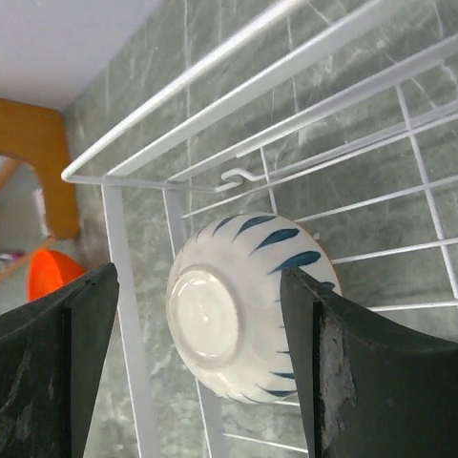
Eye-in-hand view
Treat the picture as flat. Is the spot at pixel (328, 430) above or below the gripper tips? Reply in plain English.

The spot at pixel (328, 430) appears below the gripper tips in the picture.

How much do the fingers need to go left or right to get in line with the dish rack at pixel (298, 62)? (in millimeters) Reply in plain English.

Relative to the jaws, the side-to-side position of the dish rack at pixel (298, 62) is 37 mm right.

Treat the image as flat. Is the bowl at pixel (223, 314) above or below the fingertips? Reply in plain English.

In the image, the bowl at pixel (223, 314) is below the fingertips.

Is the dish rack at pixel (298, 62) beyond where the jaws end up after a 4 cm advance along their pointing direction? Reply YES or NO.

YES

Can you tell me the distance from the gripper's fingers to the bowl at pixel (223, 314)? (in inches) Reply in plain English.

The Euclidean distance from the gripper fingertips to the bowl at pixel (223, 314) is 1.8 in.

